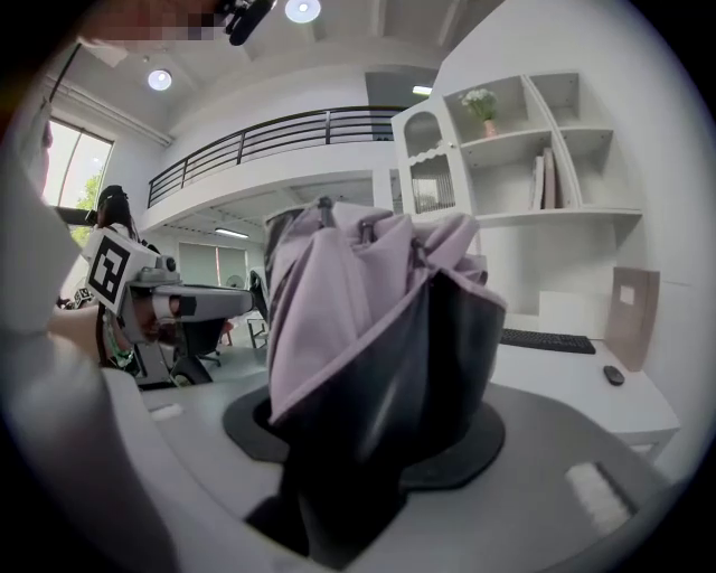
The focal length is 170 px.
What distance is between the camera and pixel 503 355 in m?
0.476

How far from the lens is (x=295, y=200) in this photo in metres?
2.935

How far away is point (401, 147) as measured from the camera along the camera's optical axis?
27.56 inches

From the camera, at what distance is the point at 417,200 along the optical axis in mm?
698

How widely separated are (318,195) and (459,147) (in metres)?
3.125

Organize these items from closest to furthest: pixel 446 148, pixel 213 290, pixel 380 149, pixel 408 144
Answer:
pixel 213 290
pixel 446 148
pixel 408 144
pixel 380 149

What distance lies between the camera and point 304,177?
6.599 ft

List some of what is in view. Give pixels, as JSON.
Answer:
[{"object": "umbrella", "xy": [369, 325]}]

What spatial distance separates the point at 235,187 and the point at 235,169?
1.019ft

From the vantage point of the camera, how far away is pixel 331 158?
6.334 feet

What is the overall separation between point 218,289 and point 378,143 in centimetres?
259.5

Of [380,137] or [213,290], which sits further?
[380,137]

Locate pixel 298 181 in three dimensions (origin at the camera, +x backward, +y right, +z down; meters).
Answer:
(-2.110, -0.899, -1.421)

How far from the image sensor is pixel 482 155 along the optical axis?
1.787 ft

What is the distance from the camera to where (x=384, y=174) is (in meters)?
1.961

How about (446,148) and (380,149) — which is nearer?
(446,148)

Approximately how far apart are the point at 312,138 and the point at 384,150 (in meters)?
1.137

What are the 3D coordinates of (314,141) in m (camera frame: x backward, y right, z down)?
(-2.083, -0.709, -2.134)
